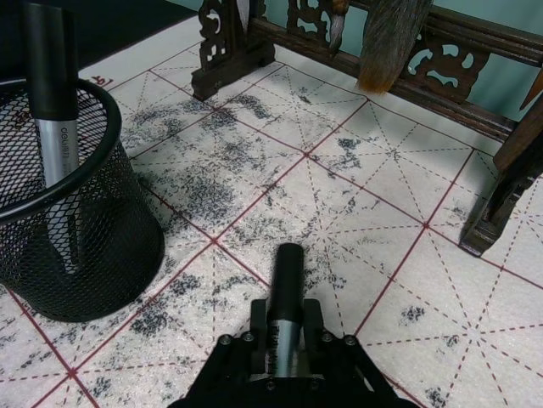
Input: I want the depth gap: how far behind the surface at (x=377, y=234) is the surface at (x=162, y=79)?
Output: Relative to the surface at (x=377, y=234), the surface at (x=162, y=79) is further back by 4.2in.
Input: How far into the scene is the surface at (x=456, y=103), counting from the camera?
Output: In camera coordinates, the surface at (x=456, y=103) has a depth of 8.1in.
Input: Estimate depth: the surface at (x=169, y=294).
Output: The surface at (x=169, y=294) has a depth from the camera of 7.4in.
Input: How far away from the viewer does the surface at (x=18, y=269) sit?
Output: The surface at (x=18, y=269) lies at roughly 5.3in from the camera.
Input: Find the distance between the surface at (x=162, y=79) and the surface at (x=18, y=269).
Output: The Euclidean distance from the surface at (x=162, y=79) to the surface at (x=18, y=269) measures 9.3in.
Input: What's the depth of the surface at (x=153, y=318) in this frame?
Output: In camera coordinates, the surface at (x=153, y=318) has a depth of 7.1in.
Input: Report the depth value at the surface at (x=147, y=289).
Output: The depth at the surface at (x=147, y=289) is 7.5in.
